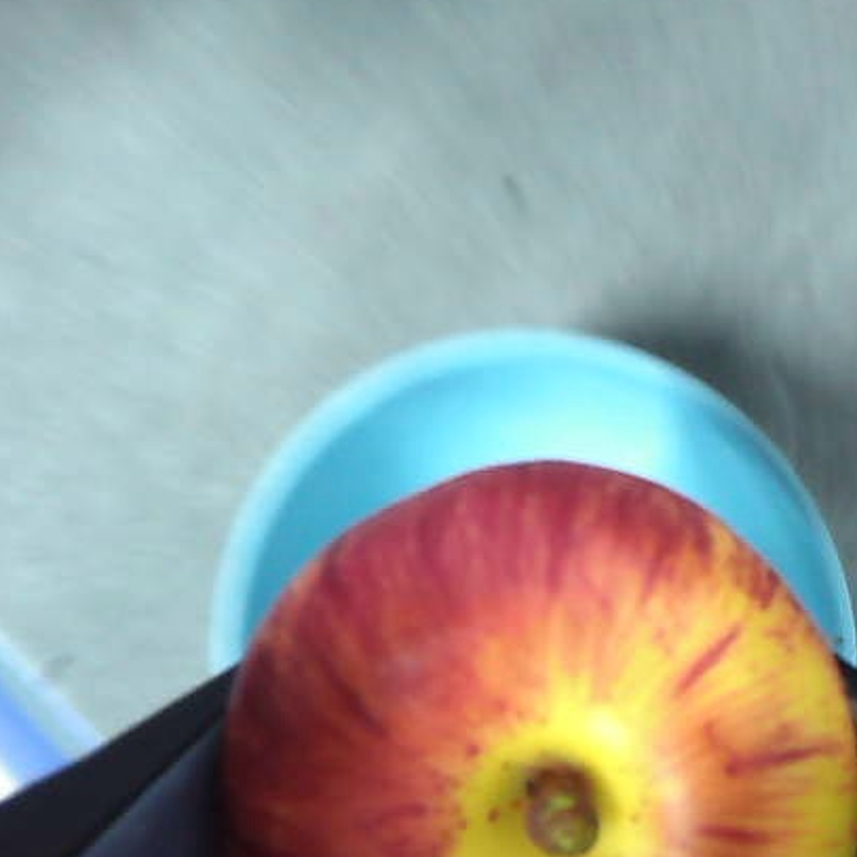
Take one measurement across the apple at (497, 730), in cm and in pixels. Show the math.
Real size ~ 6.5 cm
Opposite edges: (226, 730), (851, 730)
Size in pixels = 851 - 226 = 625 px
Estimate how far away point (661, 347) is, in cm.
22.9
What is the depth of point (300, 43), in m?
0.249
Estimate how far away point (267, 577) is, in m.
0.192
